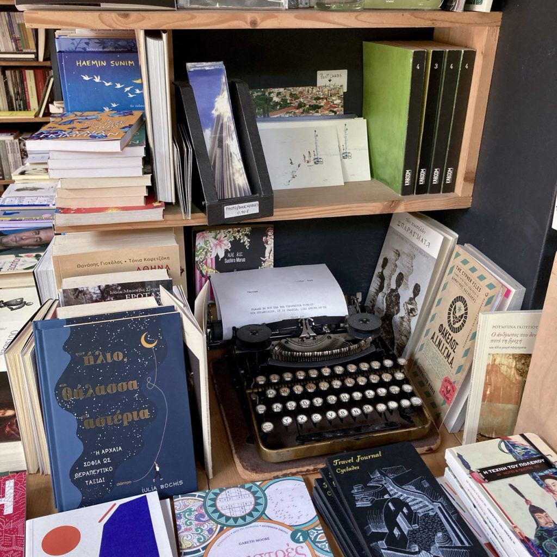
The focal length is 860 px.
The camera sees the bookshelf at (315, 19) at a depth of 106.1 centimeters.
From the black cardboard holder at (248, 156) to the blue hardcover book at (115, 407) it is 36.8 centimeters.
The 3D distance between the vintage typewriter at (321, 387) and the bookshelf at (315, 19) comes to 47.9 centimeters.
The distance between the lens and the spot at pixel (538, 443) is 103.8 centimeters.
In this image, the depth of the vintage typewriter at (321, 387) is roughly 116.6 centimeters.
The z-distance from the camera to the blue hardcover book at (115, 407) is 103.6 centimeters.
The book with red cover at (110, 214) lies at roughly 111.3 centimeters from the camera.
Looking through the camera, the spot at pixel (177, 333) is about 104.0 centimeters away.
